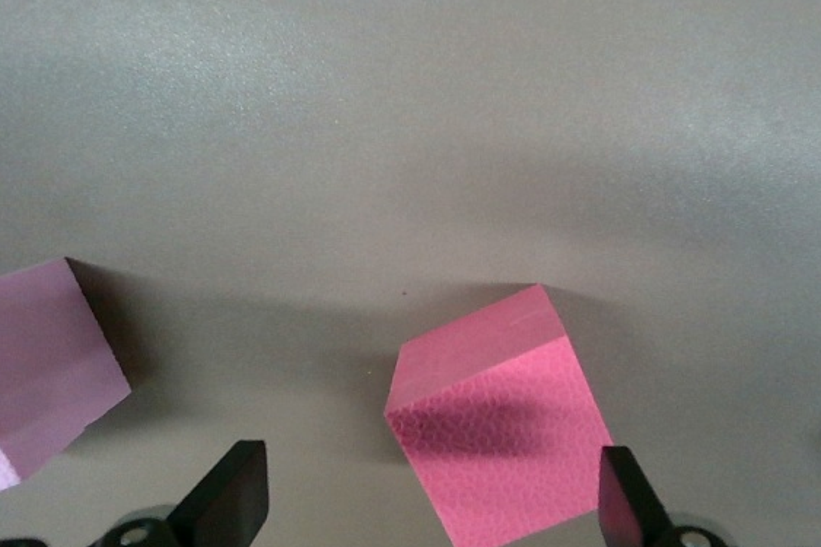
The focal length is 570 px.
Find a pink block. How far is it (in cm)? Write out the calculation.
Pixel: (50, 362)
Edge pixels: (64, 260), (64, 448)
Size in pixels = 448 - 260 = 188 px
True size ≈ 7.1 cm
Distance from the camera = focal length · true size / size in pixels = 570 · 7.1 / 188 = 21.5 cm
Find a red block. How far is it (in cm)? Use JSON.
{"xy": [502, 438], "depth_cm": 17.5}
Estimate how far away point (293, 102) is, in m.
0.21
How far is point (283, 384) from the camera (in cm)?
23.2
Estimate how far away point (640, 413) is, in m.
0.24
